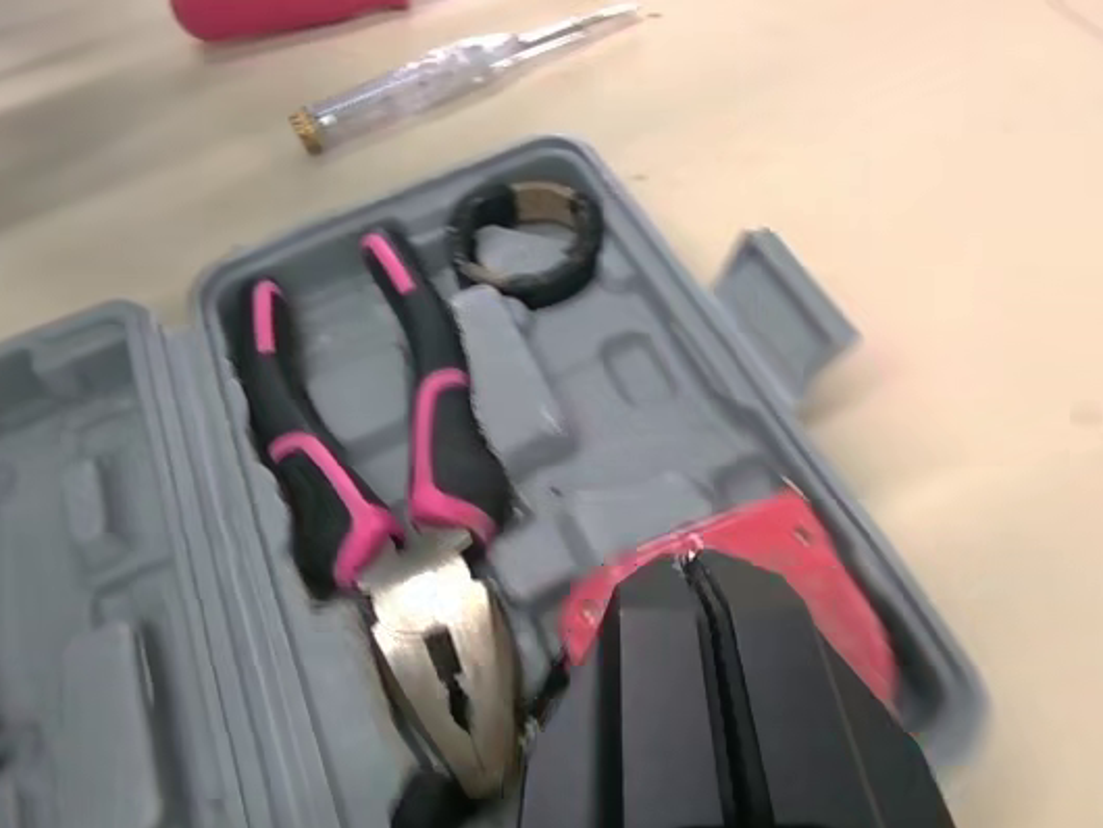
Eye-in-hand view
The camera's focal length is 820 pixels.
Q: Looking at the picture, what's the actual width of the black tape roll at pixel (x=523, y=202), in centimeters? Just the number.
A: 4.3
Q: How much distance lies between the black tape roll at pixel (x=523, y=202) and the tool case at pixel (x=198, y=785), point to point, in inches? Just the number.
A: 6.8
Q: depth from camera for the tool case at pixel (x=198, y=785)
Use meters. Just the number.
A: 0.161
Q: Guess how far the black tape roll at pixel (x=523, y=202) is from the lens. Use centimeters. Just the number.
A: 23.9
